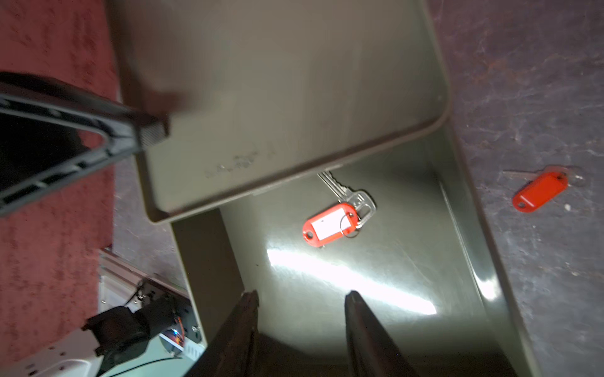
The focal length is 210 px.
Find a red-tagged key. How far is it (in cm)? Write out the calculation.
Position in the image: (334, 223)
Opposite edges: (304, 239), (356, 212)
Apparent span = √((356 - 304)² + (239 - 212)²) = 59 px
True span ≈ 4.9 cm
Depth = focal length × true span / apparent span = 210 × 4.9 / 59 = 17.4 cm
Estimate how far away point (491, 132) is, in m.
0.244
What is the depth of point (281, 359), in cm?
20.5
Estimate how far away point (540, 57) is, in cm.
22.4
